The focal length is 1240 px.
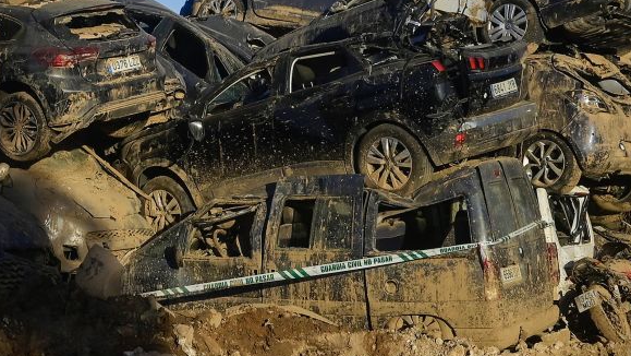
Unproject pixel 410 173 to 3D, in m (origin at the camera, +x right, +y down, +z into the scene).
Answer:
(0.87, -0.05, 11.43)

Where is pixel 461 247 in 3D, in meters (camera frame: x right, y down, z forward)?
(1.09, 0.51, 9.25)

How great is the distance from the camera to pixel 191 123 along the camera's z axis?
40.4 ft

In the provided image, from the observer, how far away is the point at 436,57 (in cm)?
1125

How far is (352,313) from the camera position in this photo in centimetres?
963

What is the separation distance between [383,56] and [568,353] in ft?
11.2

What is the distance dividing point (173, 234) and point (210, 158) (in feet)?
7.78

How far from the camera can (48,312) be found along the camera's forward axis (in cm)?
956

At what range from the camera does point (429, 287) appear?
9.39 meters

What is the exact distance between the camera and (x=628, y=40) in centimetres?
1447

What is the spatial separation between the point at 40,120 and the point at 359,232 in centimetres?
376

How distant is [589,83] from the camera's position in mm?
11597

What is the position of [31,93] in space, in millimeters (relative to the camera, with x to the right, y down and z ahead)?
(-2720, -808, 11756)

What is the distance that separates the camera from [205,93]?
1250 centimetres

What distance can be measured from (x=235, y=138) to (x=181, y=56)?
2.92m

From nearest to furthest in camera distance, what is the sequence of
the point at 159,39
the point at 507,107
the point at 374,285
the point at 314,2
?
the point at 374,285 < the point at 507,107 < the point at 159,39 < the point at 314,2

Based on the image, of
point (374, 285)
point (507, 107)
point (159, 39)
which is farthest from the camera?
point (159, 39)

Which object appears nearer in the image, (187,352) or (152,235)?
(187,352)

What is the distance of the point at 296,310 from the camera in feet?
32.0

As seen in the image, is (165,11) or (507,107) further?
(165,11)

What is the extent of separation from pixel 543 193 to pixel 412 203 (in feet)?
3.45

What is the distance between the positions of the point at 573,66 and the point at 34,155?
525 centimetres

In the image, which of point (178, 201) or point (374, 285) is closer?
point (374, 285)
